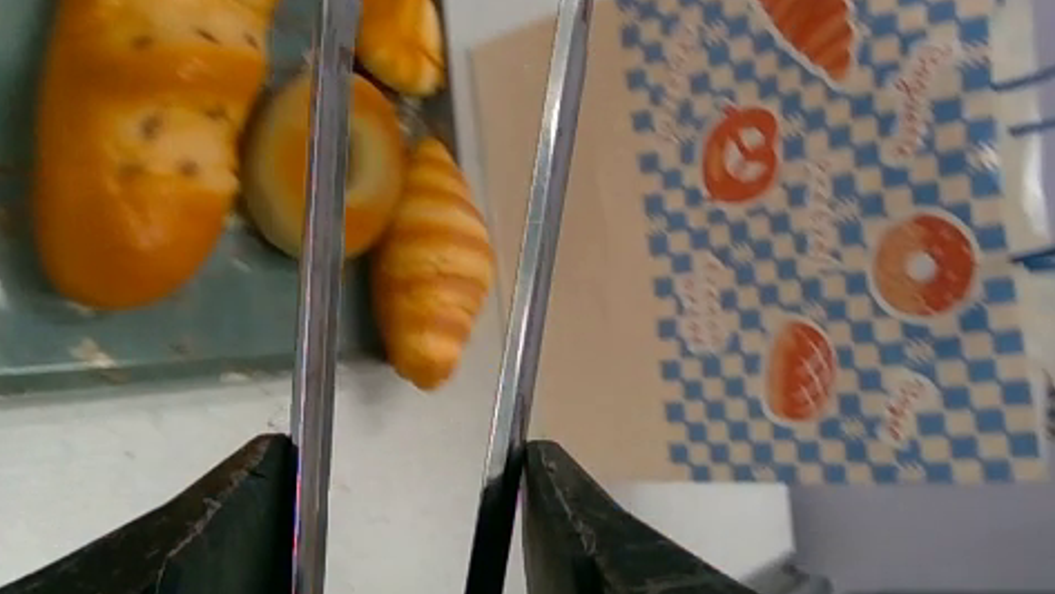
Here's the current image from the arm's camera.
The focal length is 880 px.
How far apart, point to point, are the orange pastry at (436, 251) and the donut at (926, 251)? Answer in a sentence.
They're about 227 mm apart.
With the gripper opened to 30 mm, will the orange pastry at (436, 251) fit between the fingers?
no
How long is the orange pastry at (436, 251) at its longest point? Tell me briefly.
Best guess, 111 mm.
How far does the camera sit from the orange pastry at (436, 251)? Tell me briefly.
Roughly 444 mm from the viewpoint.
